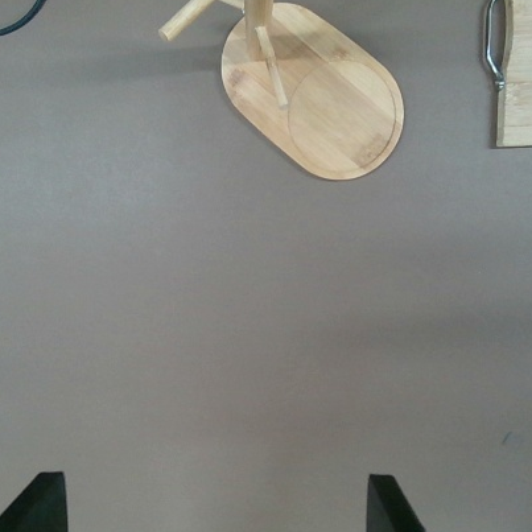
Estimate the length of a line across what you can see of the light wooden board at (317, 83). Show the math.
Physical span ≈ 13.7 cm
Edge pixels: (270, 141), (353, 41)
Span in pixels = √((353 − 270)² + (141 − 41)²) = 130 px
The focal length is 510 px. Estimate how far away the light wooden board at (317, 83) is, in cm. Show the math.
Distance from the camera = focal length × physical span / span in pixels = 510 × 13.7 / 130 = 53.7 cm
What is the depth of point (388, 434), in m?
0.652
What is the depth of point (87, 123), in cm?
58.1
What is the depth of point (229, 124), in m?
0.580
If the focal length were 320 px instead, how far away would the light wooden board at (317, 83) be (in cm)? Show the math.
Distance from the camera = focal length × physical span / span in pixels = 320 × 13.7 / 130 = 33.7 cm
